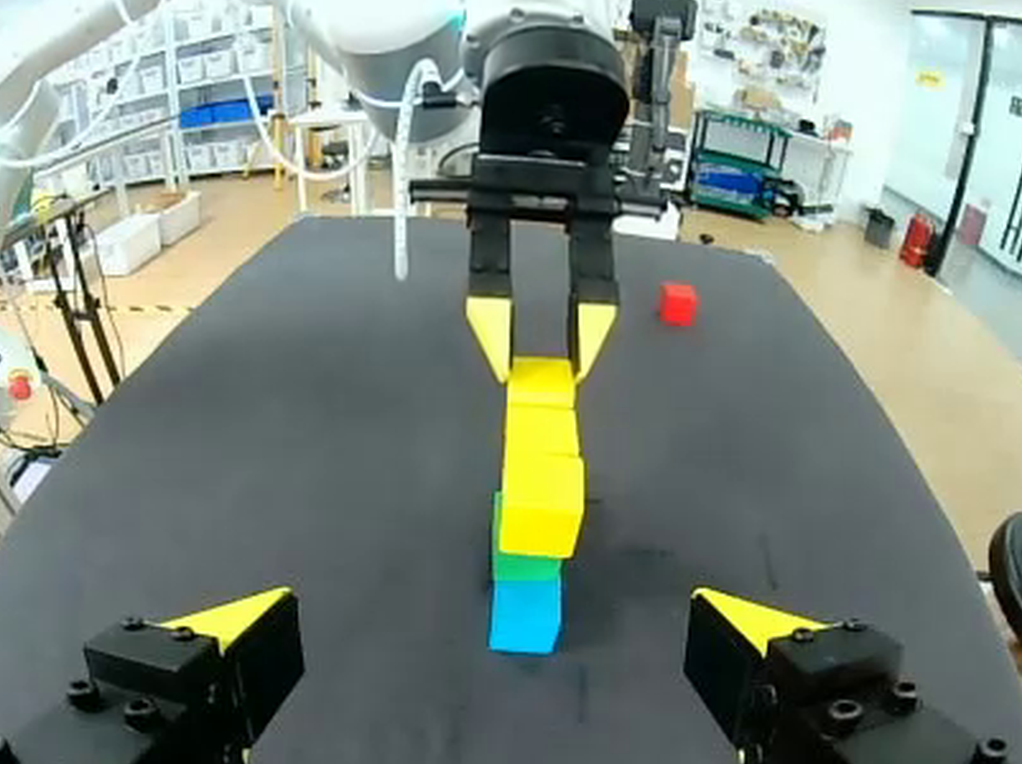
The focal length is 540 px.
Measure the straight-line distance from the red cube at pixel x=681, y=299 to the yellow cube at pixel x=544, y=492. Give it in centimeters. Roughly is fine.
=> It comes to 35 centimeters.
